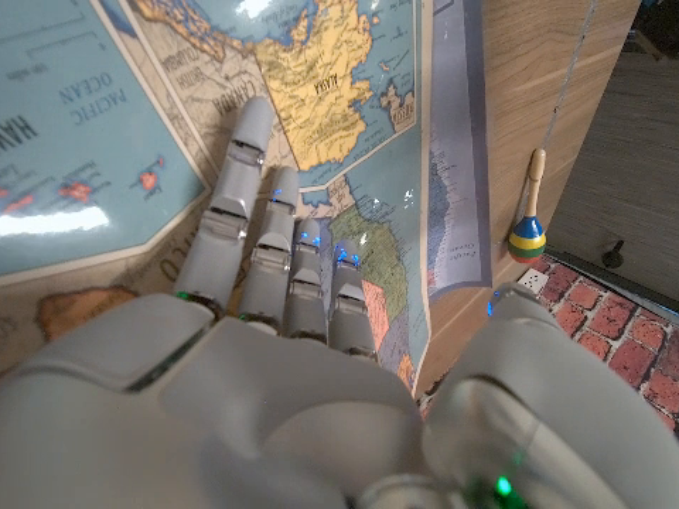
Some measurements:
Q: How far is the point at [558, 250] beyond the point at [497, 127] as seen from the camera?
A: 50.2 in
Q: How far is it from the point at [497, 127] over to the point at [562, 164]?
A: 13.9 in
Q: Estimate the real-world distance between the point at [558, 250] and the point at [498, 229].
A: 56.4 in
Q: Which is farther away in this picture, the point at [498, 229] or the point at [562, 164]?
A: the point at [562, 164]
